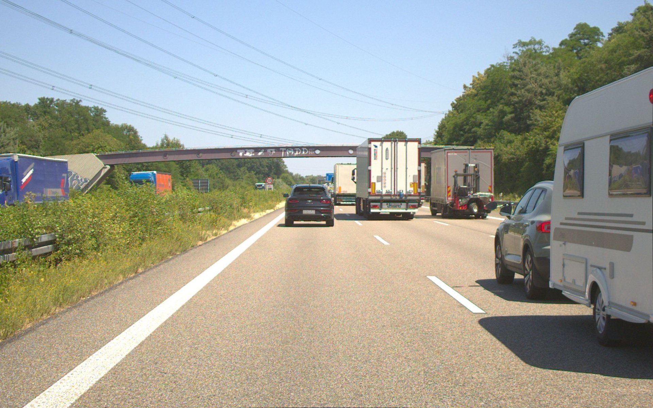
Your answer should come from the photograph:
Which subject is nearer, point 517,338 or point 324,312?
point 517,338

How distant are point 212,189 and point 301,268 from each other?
79.9ft

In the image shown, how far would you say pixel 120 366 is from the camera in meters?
9.99

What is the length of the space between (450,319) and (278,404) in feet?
18.9

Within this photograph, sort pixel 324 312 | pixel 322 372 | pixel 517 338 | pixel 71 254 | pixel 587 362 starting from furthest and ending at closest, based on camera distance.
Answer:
pixel 71 254 > pixel 324 312 > pixel 517 338 > pixel 587 362 > pixel 322 372

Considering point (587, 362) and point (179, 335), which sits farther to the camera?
point (179, 335)

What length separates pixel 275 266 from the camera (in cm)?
2273

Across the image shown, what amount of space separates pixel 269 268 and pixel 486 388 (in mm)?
13160

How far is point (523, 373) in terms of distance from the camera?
9.64m

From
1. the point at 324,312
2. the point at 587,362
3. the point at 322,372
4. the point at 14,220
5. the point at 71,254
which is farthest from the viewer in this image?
the point at 71,254

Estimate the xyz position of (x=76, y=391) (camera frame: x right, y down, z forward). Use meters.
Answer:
(-1.85, 1.42, 8.70)

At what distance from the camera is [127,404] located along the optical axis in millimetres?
8181

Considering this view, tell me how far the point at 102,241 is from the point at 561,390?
13.0 m

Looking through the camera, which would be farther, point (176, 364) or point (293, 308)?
point (293, 308)

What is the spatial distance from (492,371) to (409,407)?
6.06 feet

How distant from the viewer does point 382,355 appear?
35.1ft

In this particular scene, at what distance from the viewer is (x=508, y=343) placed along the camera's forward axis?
11.5 m

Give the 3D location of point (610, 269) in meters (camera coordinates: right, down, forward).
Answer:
(2.72, 0.66, 11.06)

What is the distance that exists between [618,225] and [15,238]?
896 cm

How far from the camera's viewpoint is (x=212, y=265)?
74.6ft

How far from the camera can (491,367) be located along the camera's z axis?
9.92 m

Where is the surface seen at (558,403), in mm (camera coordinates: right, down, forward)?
(1666, 1441, 8291)

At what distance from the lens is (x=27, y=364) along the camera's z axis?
9987 mm
